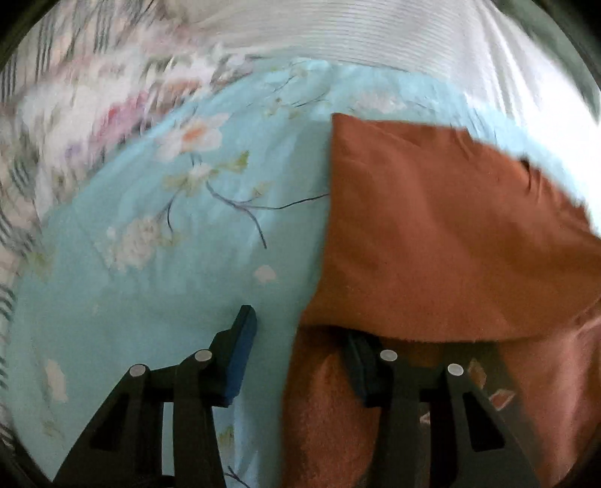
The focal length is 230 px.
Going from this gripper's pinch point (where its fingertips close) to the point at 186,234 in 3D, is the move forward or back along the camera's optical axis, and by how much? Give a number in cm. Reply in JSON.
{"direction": "forward", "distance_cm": 2.3}

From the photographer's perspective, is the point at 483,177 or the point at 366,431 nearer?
the point at 366,431

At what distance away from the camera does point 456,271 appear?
11.4 centimetres

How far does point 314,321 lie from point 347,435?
0.057 metres

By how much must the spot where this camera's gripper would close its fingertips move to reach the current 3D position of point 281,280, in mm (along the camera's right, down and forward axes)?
(-8, -18, 4)

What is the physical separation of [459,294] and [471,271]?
0.025 m

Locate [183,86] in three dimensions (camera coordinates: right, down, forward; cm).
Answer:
(-17.6, -26.2, 26.5)

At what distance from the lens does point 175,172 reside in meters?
0.193

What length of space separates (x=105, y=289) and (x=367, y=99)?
0.352 meters

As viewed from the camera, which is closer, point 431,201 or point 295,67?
point 431,201

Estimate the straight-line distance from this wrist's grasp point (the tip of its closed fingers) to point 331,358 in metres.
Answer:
0.039

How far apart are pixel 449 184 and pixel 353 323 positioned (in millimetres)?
154

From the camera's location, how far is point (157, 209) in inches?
6.63

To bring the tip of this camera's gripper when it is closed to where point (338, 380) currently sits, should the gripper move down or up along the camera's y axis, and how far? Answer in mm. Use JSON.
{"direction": "down", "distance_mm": 24}

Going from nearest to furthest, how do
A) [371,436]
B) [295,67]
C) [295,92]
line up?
[371,436] → [295,92] → [295,67]

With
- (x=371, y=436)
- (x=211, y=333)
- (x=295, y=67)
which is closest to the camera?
(x=371, y=436)

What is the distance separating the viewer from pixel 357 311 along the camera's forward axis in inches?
3.85

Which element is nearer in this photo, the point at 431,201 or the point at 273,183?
the point at 431,201

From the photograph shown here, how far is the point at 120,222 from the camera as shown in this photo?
16.2 centimetres

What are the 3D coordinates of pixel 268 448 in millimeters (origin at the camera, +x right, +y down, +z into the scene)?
(-13, 95, 82)

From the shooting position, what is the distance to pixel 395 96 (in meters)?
0.258

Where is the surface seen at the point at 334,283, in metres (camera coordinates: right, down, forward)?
(0.019, 0.015, 0.110)

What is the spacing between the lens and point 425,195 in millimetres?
152

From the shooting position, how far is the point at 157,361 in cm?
10.5

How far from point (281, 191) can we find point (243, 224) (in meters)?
0.040

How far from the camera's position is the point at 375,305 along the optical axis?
0.100 m

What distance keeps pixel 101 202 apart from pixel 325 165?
23.0cm
